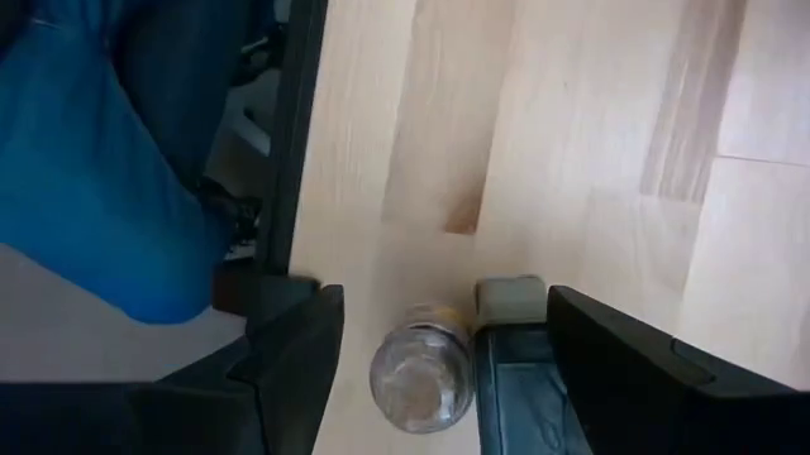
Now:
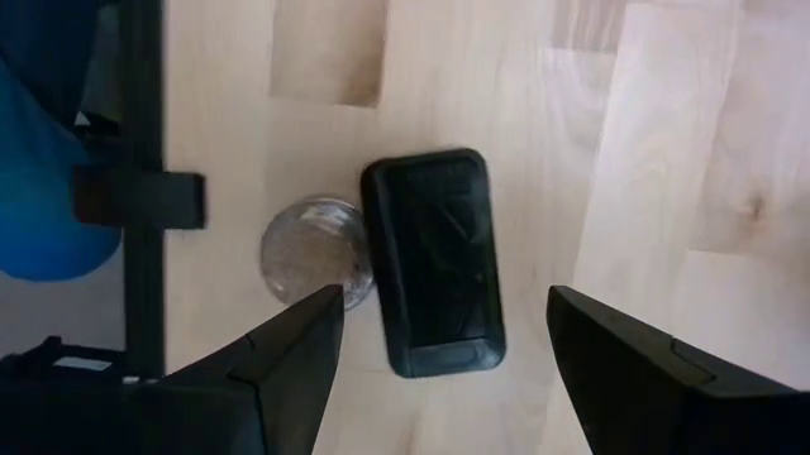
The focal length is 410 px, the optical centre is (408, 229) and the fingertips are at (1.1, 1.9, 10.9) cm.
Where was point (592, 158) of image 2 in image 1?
[678, 297]
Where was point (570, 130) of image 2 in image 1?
[655, 268]
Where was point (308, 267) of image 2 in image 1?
[413, 393]
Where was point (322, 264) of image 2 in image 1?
[425, 391]
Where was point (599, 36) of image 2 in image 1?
[685, 187]
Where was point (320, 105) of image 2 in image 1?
[424, 229]
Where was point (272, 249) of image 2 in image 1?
[383, 368]
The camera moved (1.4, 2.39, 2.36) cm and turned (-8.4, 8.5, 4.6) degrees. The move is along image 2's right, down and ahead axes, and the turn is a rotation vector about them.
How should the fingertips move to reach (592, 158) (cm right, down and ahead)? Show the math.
Match in image 1: (678, 297)
Lens distortion: small
Corrected for the turn = (678, 297) rotated by (8.4, -8.5, -4.6) degrees = (598, 216)
Shift in y = 216 - 158 = 58 px
Pixels from centre = 216 - 229 = -13 px
Depth = (focal length * move down - pixels from centre * move ahead) / shift = (410 * 2.39 - (-13) * 2.36) / 58 = (979.9 - (-30.68)) / 58 = 1010.58 / 58 = 17.4 cm
Right of the camera = (x - centre x) * depth / focal length = (592 - 408) * 17.4 / 410 = 7.8 cm
Down from the camera = (y - centre y) * depth / focal length = (158 - 229) * 17.4 / 410 = -3.0 cm
From the fingertips = (right, down, depth) - fingertips = (7.8, -3.0, 17.4) - (1.1, 1.9, 10.9) = (6.7, -4.9, 6.5) cm
Would the fingertips close on that exact spot? no
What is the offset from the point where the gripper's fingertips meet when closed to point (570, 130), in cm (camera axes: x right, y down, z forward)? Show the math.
Match in image 1: (655, 268)
Lens distortion: small
Corrected for the turn = (655, 268) rotated by (8.4, -8.5, -4.6) degrees = (578, 191)
Shift in y = 191 - 130 = 61 px
Pixels from centre = 191 - 229 = -38 px
Depth = (focal length * move down - pixels from centre * move ahead) / shift = (410 * 2.39 - (-38) * 2.36) / 61 = (979.9 - (-89.68)) / 61 = 1069.58 / 61 = 17.5 cm
Right of the camera = (x - centre x) * depth / focal length = (570 - 408) * 17.5 / 410 = 6.9 cm
Down from the camera = (y - centre y) * depth / focal length = (130 - 229) * 17.5 / 410 = -4.2 cm
From the fingertips = (right, down, depth) - fingertips = (6.9, -4.2, 17.5) - (1.1, 1.9, 10.9) = (5.8, -6.1, 6.6) cm
Would the fingertips close on that exact spot? no
